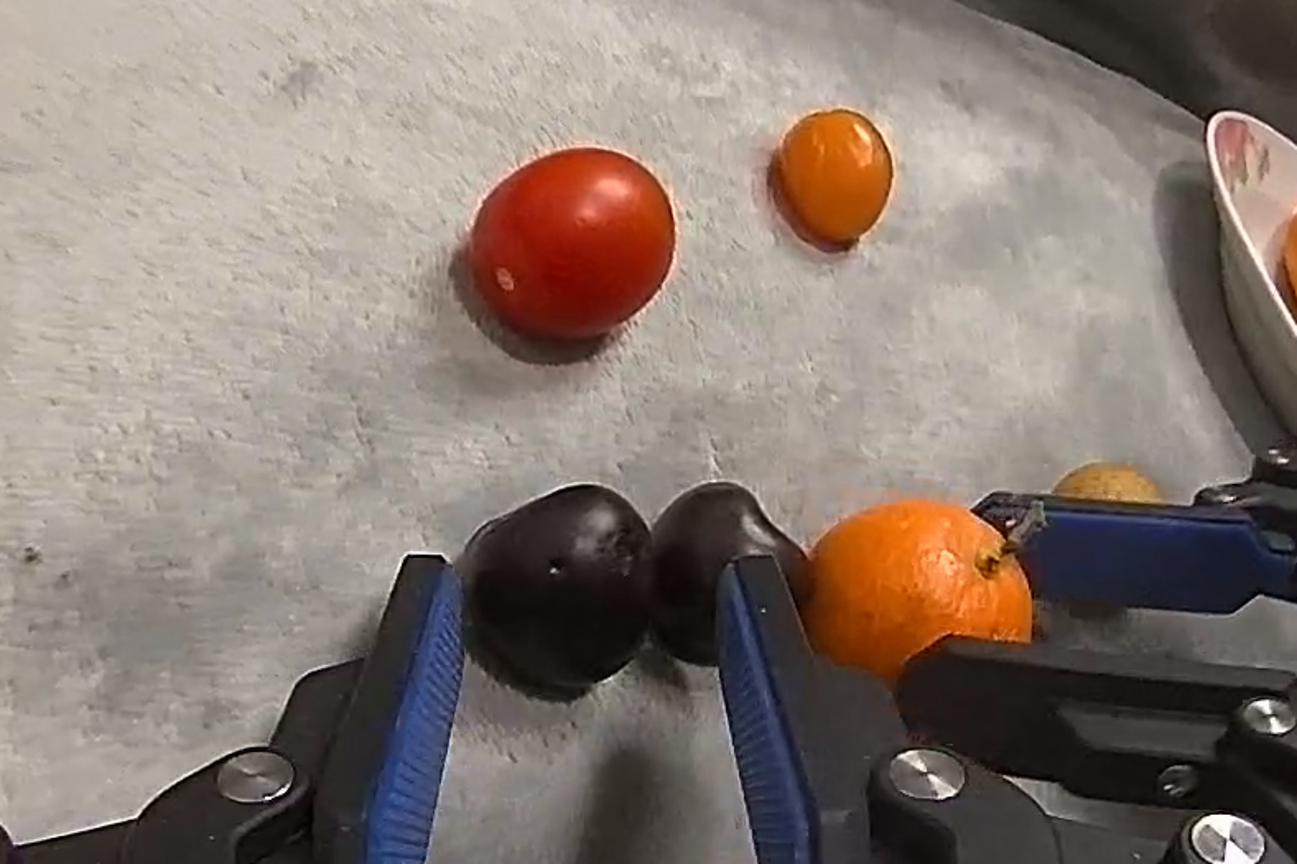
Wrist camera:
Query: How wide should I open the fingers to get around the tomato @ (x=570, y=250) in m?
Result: 0.032 m.
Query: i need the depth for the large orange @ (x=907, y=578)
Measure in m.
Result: 0.131 m.
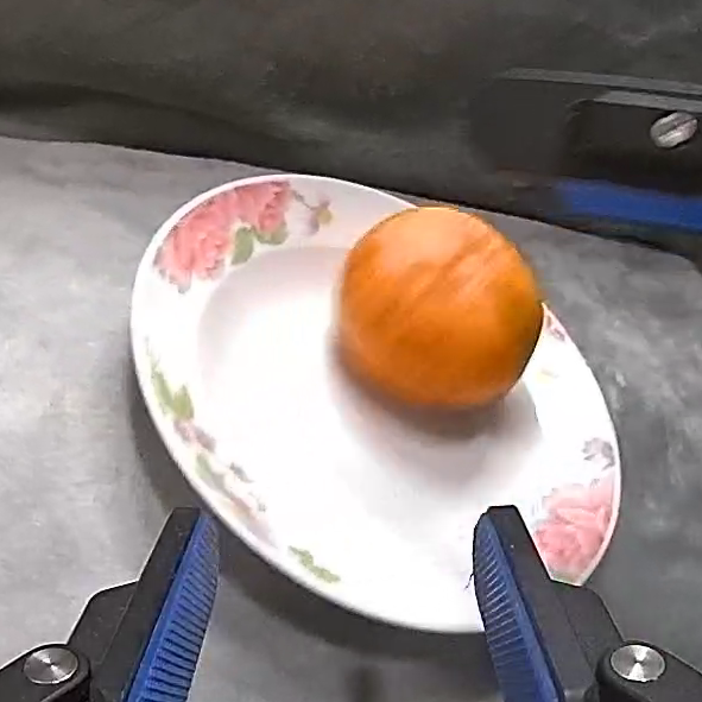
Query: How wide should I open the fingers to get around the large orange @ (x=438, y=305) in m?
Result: 0.069 m.
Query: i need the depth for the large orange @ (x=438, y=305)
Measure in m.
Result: 0.225 m.
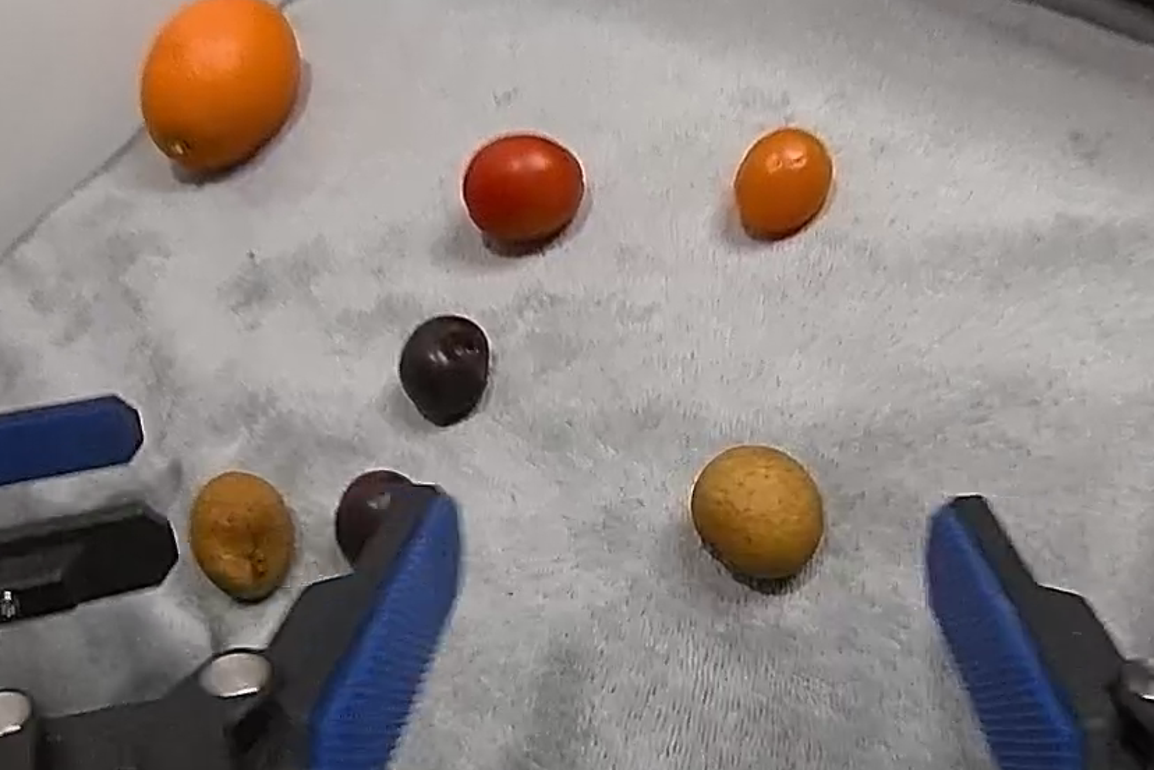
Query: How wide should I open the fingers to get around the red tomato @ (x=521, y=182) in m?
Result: 0.034 m.
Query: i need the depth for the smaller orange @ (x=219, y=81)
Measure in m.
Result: 0.276 m.
